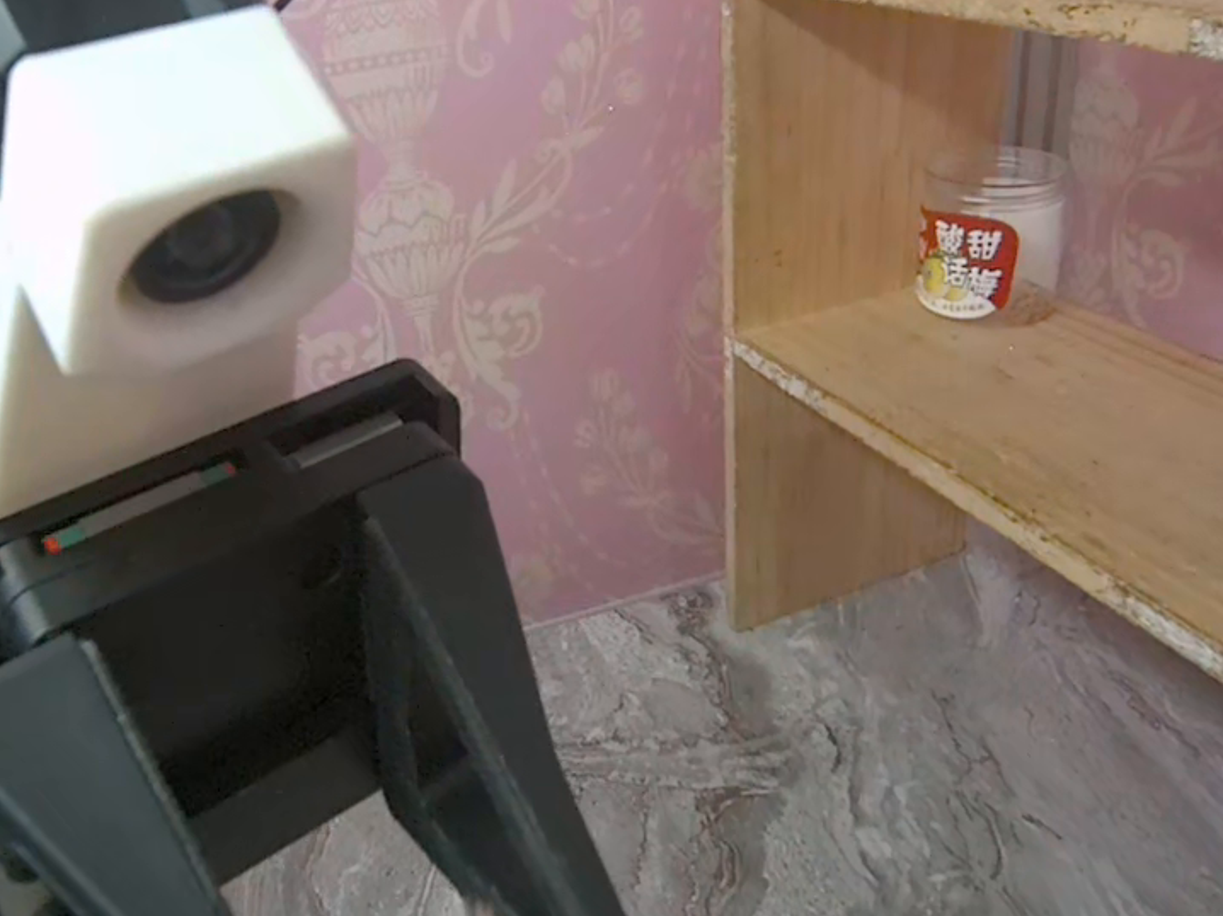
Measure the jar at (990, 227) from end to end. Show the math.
Actual span ≈ 10.2 cm
Opposite edges: (986, 317), (995, 147)
Span in the image = √((995 − 986)² + (317 − 147)²) = 170 px
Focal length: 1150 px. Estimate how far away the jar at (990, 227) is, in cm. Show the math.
Distance = focal length × actual span ÷ span in the image = 1150 × 10.2 ÷ 170 = 69.0 cm
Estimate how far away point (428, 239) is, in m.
0.785
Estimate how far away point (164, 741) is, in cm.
18.0
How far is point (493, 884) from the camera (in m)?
0.176
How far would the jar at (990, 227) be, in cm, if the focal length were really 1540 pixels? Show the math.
Distance = focal length × actual span ÷ span in the image = 1540 × 10.2 ÷ 170 = 92.4 cm
